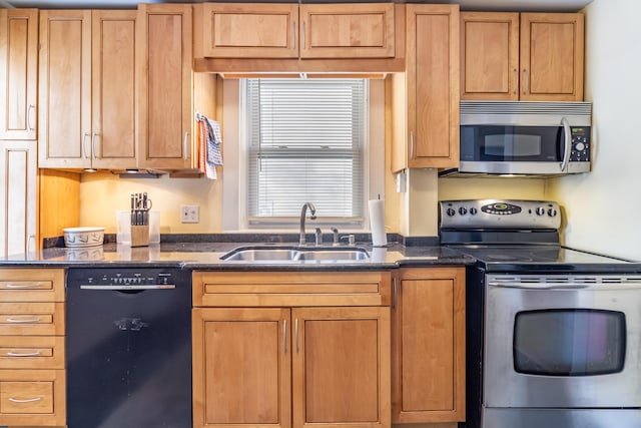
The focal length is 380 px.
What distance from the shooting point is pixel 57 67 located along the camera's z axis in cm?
208

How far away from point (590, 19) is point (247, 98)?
6.59 feet

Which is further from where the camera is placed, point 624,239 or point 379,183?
point 379,183

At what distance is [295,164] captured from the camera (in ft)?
8.38

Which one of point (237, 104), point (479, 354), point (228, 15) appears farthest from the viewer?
point (237, 104)

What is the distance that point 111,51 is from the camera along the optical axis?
209cm

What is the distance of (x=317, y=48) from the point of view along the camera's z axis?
81.1 inches

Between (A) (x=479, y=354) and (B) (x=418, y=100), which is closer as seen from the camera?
(A) (x=479, y=354)

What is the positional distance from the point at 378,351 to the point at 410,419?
40 centimetres

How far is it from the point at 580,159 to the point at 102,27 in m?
2.67

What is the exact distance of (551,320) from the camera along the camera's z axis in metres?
1.67

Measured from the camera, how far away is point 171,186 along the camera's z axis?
2475 mm

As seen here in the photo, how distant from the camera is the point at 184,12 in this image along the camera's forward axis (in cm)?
207

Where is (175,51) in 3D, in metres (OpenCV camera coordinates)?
(-0.78, -0.87, 2.07)

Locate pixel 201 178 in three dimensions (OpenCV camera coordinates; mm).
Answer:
(-768, -227, 2492)

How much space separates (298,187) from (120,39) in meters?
1.30

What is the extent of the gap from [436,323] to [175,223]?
5.52 ft

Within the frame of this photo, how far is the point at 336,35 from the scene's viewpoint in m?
2.06

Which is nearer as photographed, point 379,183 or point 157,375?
point 157,375

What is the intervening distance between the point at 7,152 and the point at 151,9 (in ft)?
3.58

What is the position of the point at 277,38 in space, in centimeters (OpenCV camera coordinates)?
(-23, -94, 206)

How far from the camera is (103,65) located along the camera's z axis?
2.09 m

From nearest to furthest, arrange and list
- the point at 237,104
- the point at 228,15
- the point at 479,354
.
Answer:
the point at 479,354 → the point at 228,15 → the point at 237,104
